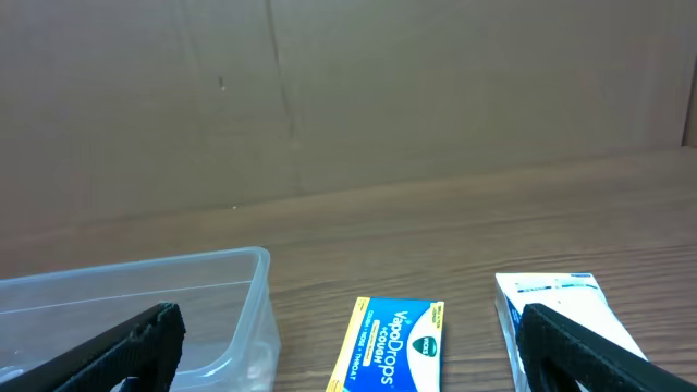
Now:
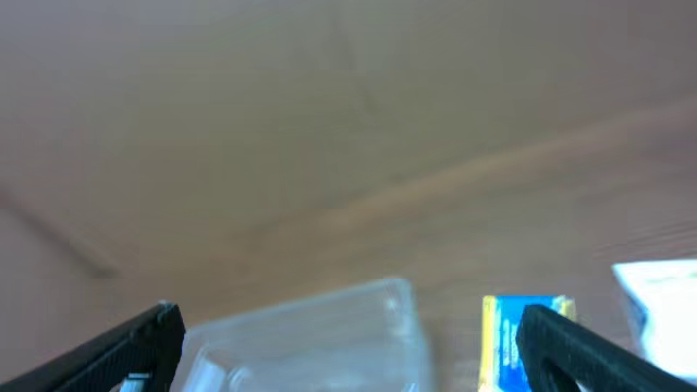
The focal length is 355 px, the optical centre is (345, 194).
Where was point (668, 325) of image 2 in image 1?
hidden
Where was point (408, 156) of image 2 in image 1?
[316, 168]
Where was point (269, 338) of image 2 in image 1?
[70, 316]
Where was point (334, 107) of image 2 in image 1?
[250, 94]
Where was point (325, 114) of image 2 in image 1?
[237, 100]
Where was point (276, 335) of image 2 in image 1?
[81, 314]
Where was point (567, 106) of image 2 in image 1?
[472, 153]
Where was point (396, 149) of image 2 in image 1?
[305, 158]
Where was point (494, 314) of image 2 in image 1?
[365, 313]
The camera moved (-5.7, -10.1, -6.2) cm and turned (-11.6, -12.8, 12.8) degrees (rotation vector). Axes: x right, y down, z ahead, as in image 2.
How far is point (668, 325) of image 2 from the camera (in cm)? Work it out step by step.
In image 1: hidden, so can't triangulate
Depth ≈ 29.7 cm
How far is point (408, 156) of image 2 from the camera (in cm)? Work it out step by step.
In image 1: (316, 168)
Lens distortion: small
Without the rotation = (316, 168) rotated by (11.6, 12.8, -12.8) degrees = (382, 92)
Parallax in y = 92 - 156 = -64 px
Pixels from centre = 92 - 194 = -102 px
Depth = (focal length · move down - pixels from centre · move ahead) / parallax = (355 · (-10.1) - (-102) · (-6.2)) / (-64) = (-3585.5 - 632.4) / (-64) = -4217.9 / (-64) = 65.9 cm
